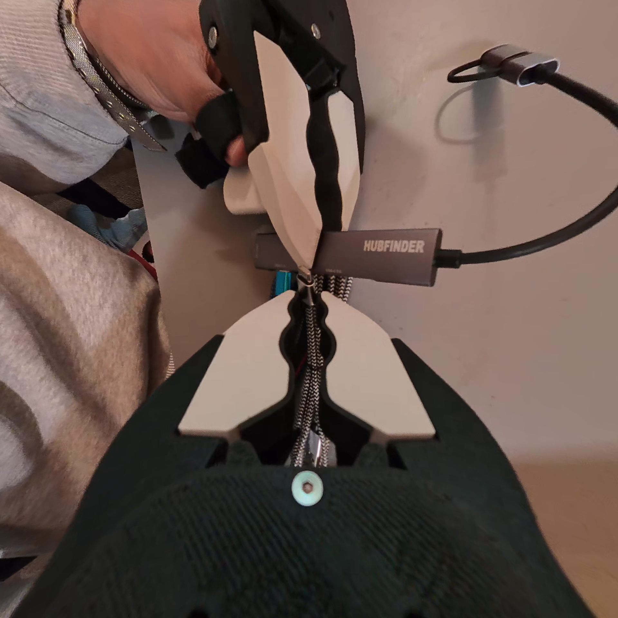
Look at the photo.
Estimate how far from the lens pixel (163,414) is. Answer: 6.8 centimeters
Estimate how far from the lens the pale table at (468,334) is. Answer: 16.6 centimeters
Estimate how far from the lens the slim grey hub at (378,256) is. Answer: 10.9 centimeters
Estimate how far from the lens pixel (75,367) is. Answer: 22.8 centimeters
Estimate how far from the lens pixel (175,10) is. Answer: 12.7 centimeters
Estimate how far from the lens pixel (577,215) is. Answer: 15.1 centimeters
